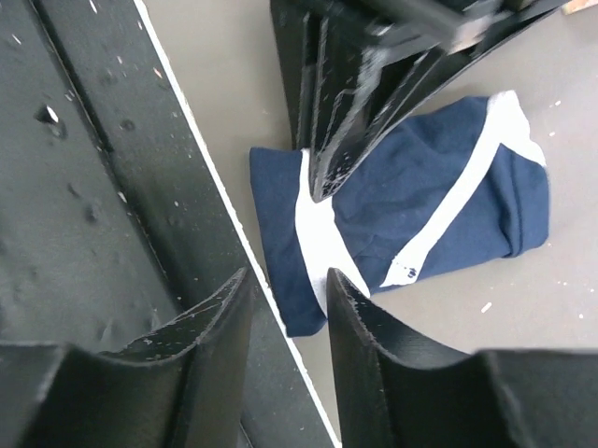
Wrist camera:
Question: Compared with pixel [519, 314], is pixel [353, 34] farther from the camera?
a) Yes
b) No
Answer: b)

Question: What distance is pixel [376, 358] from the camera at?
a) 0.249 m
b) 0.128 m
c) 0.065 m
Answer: c)

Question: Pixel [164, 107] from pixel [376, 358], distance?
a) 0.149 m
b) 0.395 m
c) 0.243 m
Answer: a)

